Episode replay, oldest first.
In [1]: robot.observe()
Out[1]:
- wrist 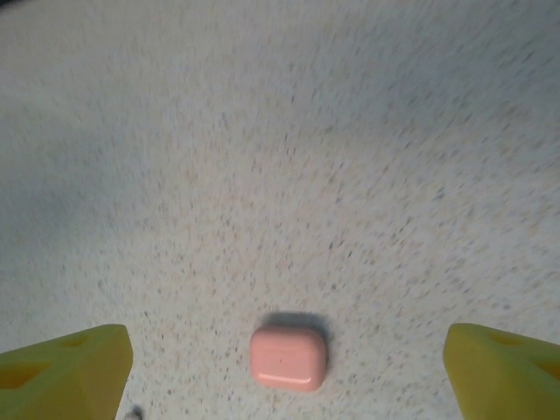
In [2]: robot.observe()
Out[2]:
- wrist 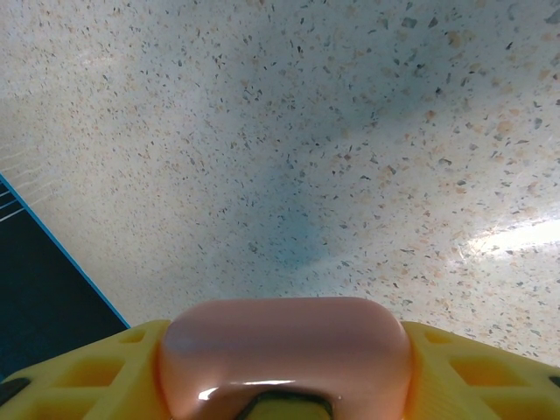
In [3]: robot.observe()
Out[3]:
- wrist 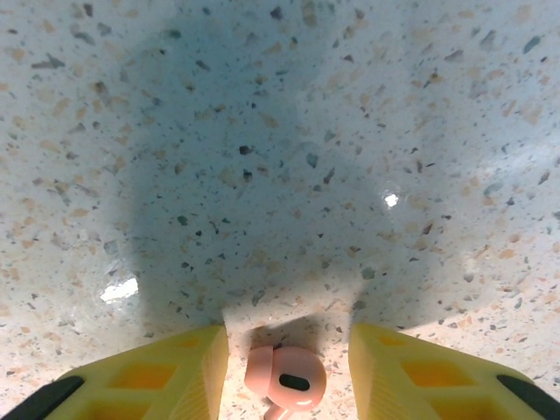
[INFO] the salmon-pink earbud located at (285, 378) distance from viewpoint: 8.4 cm
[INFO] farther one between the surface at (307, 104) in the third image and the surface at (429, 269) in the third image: The surface at (429, 269) in the third image
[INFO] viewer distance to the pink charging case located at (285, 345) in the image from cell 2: 7.0 cm
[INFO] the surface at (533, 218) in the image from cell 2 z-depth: 12.5 cm
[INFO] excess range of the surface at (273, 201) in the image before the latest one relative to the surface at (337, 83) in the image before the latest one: 6.2 cm
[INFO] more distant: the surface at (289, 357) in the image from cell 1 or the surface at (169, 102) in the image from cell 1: The surface at (169, 102) in the image from cell 1
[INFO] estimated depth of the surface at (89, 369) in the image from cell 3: 6.7 cm
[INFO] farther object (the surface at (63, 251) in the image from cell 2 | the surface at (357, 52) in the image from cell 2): The surface at (63, 251) in the image from cell 2
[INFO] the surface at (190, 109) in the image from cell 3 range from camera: 6.6 cm
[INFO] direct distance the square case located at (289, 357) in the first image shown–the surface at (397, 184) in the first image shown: 15.0 cm
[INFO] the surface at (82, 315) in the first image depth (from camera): 36.6 cm
